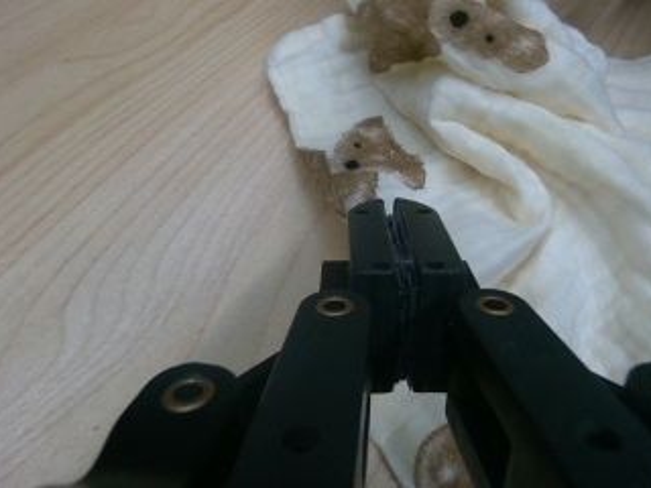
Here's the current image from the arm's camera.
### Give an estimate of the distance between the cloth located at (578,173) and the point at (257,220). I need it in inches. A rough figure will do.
4 inches

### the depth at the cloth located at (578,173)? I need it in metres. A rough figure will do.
0.13 metres

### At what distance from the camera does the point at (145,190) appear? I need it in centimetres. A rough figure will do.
14 centimetres

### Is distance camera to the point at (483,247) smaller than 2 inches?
no

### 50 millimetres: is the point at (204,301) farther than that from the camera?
yes

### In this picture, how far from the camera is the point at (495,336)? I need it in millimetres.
65 millimetres

